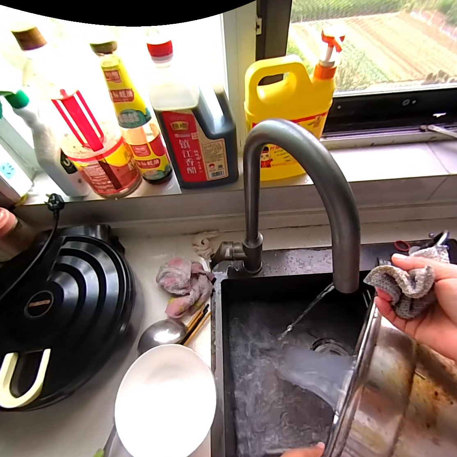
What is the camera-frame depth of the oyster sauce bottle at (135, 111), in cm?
44.5
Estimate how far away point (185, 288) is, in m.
0.49
